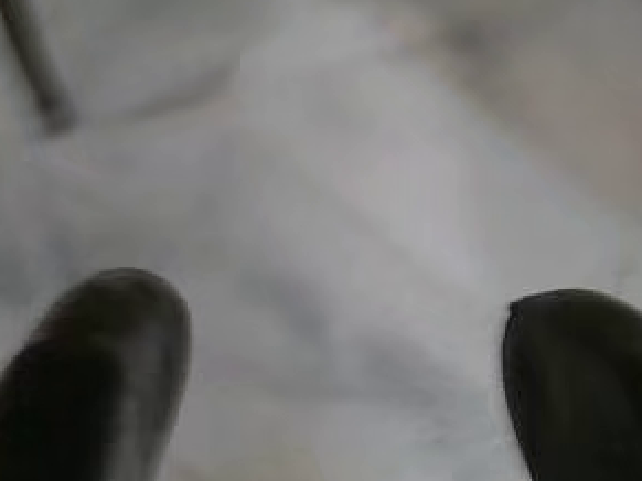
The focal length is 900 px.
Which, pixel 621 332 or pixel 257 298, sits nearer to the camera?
pixel 621 332

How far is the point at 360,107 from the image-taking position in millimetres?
663

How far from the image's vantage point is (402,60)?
0.67 m

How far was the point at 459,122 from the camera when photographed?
66.1cm

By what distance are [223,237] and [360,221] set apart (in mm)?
101

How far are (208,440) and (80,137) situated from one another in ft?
0.80

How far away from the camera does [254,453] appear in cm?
63.0

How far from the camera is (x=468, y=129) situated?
660 millimetres

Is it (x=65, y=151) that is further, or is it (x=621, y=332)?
(x=65, y=151)

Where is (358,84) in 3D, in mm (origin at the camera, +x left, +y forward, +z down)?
(-26, 665, -115)

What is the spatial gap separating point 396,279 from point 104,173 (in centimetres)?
23.0

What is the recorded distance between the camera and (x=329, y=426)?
63.2 centimetres

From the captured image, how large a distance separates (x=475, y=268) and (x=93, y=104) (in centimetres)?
30.8

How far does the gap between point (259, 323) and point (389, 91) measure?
196 millimetres

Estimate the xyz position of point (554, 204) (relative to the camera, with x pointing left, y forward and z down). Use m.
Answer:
(-0.166, 0.653, -0.026)

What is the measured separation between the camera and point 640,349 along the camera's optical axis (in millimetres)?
84

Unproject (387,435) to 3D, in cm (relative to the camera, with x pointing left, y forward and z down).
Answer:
(-4.5, 63.1, 13.8)

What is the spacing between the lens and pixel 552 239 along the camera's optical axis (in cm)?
65.0

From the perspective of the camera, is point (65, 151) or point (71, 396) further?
point (65, 151)

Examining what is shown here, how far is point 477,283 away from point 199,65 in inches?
10.31

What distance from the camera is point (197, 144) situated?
658mm
